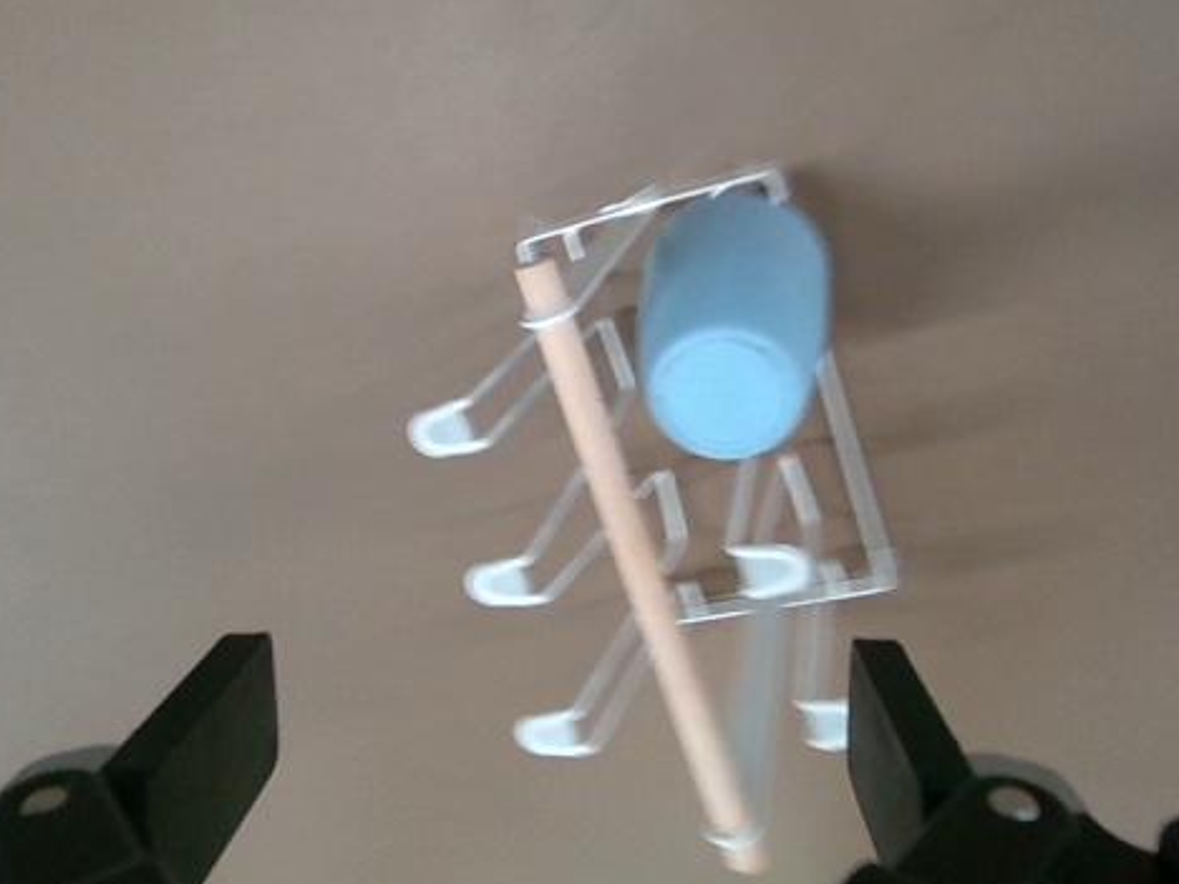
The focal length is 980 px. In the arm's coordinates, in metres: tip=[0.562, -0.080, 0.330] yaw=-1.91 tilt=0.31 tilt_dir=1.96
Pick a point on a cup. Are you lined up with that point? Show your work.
Cup: at (734, 331)
Spot straight below the gripper: (711, 367)
Error right in the image ≈ 0.008 m
Error up in the image ≈ 0.013 m
Image right, in the arm's axes = (cos(yaw), sin(yaw)) = (cos(-1.91), sin(-1.91)) = (-0.333, -0.943)
Image up, in the arm's axes = (-sin(yaw), cos(yaw)) = (0.943, -0.333)
Move = error right × image right + error up × image up = 0.008 × (-0.333, -0.943) + 0.013 × (0.943, -0.333) = (0.010, -0.012) m
Goal = tip + move = (0.562, -0.080) + (0.010, -0.012) = (0.572, -0.092) m
Distance to move = √(0.010² + (-0.012)²) = 0.016 m
Lined up (within 0.02 m)? 0.016 < 0.02, so yes
